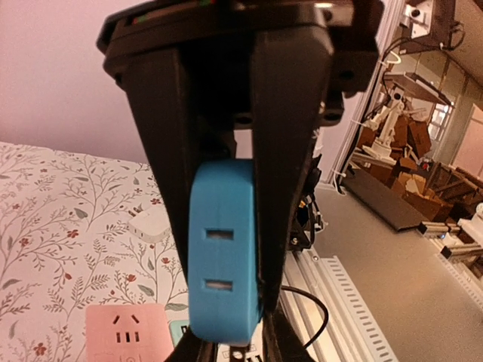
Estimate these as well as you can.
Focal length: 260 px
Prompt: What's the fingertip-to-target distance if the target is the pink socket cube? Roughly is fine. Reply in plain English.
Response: Approximately 10 centimetres.

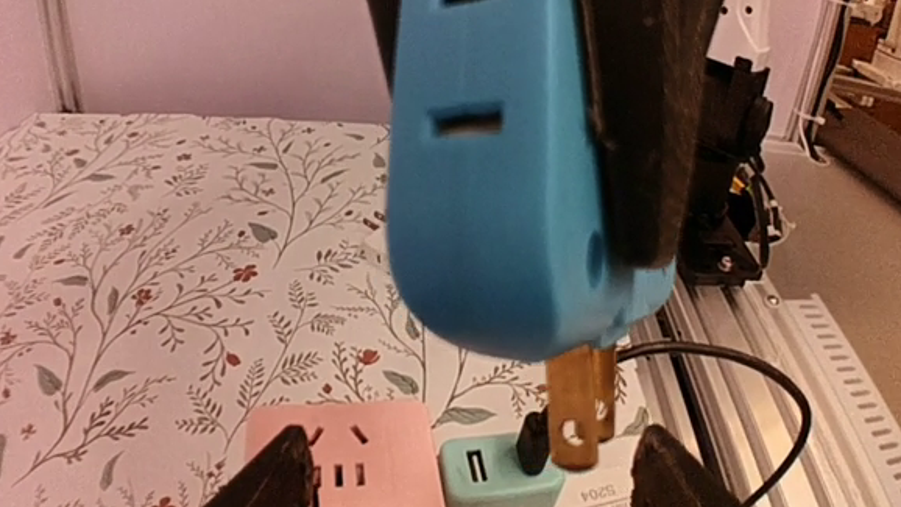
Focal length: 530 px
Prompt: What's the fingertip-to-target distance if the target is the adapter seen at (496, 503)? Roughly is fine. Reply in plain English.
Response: Approximately 8 centimetres.

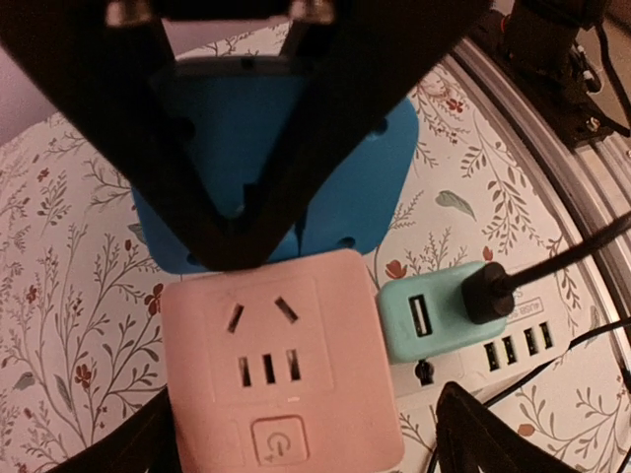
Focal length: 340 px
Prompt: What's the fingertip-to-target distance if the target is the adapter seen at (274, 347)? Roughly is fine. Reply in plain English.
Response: Approximately 3 centimetres.

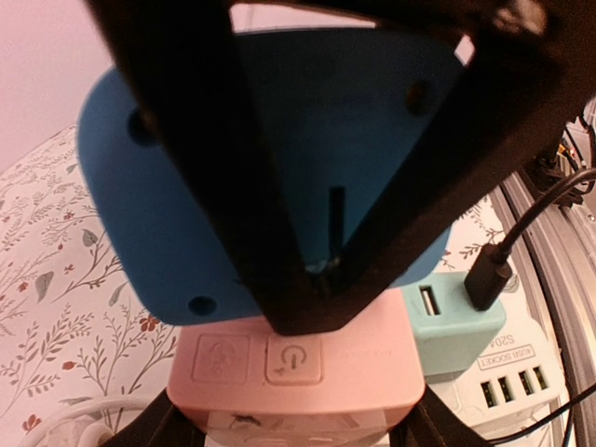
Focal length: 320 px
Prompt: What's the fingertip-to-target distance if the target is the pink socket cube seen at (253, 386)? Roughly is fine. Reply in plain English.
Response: Approximately 4 centimetres.

